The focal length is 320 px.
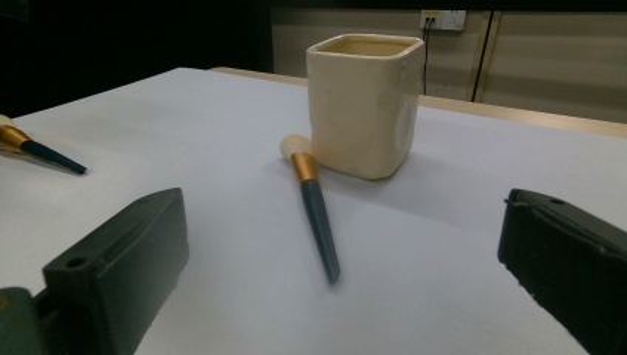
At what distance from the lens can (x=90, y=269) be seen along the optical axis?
0.055 meters

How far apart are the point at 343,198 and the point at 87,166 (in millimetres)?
278

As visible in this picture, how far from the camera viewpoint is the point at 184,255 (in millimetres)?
88

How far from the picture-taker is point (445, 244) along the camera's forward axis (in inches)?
8.66

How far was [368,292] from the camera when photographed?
192mm

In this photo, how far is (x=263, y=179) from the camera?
0.302 meters

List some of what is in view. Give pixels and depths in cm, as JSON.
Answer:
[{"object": "cream square cup", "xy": [365, 104], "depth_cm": 24.6}]

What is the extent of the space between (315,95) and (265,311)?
0.558ft

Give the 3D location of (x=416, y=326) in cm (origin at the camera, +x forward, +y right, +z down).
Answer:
(17.2, 5.6, 8.1)

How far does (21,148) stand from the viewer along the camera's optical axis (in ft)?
1.154

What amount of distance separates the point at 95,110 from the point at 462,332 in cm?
55.3

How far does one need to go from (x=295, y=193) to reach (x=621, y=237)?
9.16 inches

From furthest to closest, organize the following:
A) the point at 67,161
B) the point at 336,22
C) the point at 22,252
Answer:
the point at 336,22 > the point at 67,161 > the point at 22,252

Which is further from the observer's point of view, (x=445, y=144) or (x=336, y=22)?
(x=336, y=22)

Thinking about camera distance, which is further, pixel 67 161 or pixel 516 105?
pixel 516 105

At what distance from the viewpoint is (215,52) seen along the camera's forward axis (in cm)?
124.7

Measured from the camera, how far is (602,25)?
1.073m

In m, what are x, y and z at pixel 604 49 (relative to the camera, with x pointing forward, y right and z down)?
(1.098, 0.999, -0.437)
